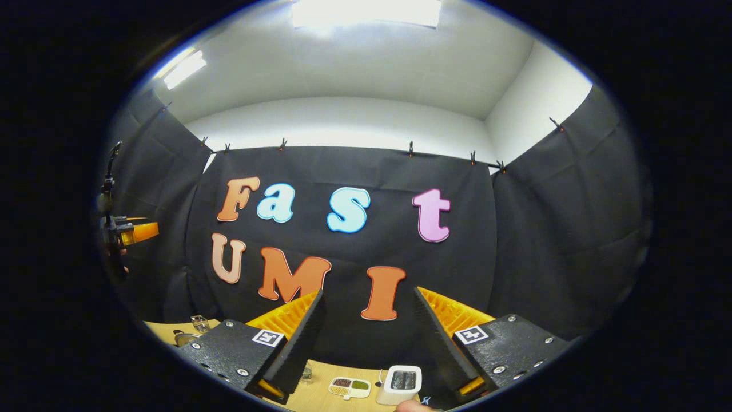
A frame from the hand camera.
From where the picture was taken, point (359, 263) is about 0.722 metres away.
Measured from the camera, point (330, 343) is 0.646 metres away.
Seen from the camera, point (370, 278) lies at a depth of 0.704 metres.
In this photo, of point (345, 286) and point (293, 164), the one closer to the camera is point (345, 286).
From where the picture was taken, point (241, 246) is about 0.757 metres away.
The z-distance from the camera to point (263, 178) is 0.837 metres.
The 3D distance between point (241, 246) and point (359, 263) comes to 0.567 metres.
